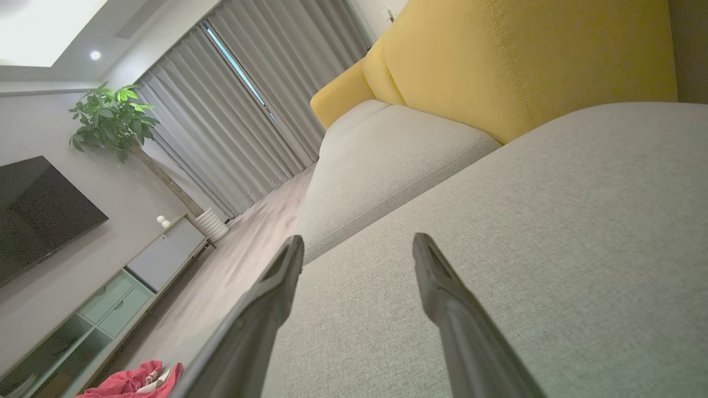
| farther object (the potted plant at 110,115 | the low cabinet at 138,271) | the potted plant |
| range to the surface at 131,121 | 2748 mm |
| more distant: the surface at 647,346 or the surface at 412,53 | the surface at 412,53 |
| the garment at 133,378 camera distance | 442 mm |
| farther item, the surface at 172,265 vs the surface at 645,173 | the surface at 172,265 |
| viewer distance to the surface at 582,364 | 154 mm |
| the surface at 368,359 z distance from camera | 234 mm |
